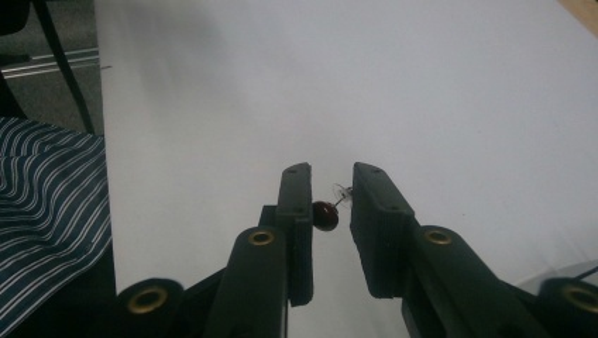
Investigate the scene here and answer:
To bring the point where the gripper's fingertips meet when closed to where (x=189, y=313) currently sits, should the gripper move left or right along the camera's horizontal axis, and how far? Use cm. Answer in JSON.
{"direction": "left", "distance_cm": 3.0}

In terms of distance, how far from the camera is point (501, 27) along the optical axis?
1.070ft

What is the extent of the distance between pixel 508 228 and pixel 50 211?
0.35 meters

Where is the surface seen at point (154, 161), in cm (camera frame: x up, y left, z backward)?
(0.6, 10.2, -21.8)

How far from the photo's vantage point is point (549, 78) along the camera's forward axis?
0.971ft

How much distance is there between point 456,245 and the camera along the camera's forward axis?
0.215 feet

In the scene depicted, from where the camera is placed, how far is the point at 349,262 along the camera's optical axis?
0.20 m

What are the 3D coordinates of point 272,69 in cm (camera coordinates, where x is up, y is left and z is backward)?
(8.8, 2.2, -26.8)

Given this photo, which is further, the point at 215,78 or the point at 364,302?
the point at 215,78

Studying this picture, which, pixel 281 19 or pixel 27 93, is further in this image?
pixel 27 93

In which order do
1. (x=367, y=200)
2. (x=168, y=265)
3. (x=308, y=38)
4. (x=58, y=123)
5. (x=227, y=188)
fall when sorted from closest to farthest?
(x=367, y=200) < (x=168, y=265) < (x=227, y=188) < (x=308, y=38) < (x=58, y=123)

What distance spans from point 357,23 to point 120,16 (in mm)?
226

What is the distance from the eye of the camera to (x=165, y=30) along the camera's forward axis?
27.7 centimetres

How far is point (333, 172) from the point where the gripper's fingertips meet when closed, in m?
0.12

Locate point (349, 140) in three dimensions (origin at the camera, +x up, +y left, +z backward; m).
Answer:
(0.024, -0.040, -0.242)

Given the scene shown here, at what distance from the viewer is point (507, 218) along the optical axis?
22.2cm

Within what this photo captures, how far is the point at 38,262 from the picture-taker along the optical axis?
0.637ft

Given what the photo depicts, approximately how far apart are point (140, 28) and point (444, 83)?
28.2 cm

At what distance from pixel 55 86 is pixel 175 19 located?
3.414 ft

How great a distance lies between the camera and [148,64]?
0.845ft

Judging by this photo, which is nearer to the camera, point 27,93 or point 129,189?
point 129,189

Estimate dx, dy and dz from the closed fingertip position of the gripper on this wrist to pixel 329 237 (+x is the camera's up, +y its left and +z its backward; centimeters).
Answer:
(-3.7, -1.2, -9.3)

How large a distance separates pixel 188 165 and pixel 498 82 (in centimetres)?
28.9

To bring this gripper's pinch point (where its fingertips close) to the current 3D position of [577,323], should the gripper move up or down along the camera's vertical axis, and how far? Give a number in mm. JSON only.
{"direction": "down", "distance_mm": 17}

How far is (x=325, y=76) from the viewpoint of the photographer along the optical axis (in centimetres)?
27.0

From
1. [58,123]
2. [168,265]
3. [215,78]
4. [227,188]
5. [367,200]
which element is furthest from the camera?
[58,123]
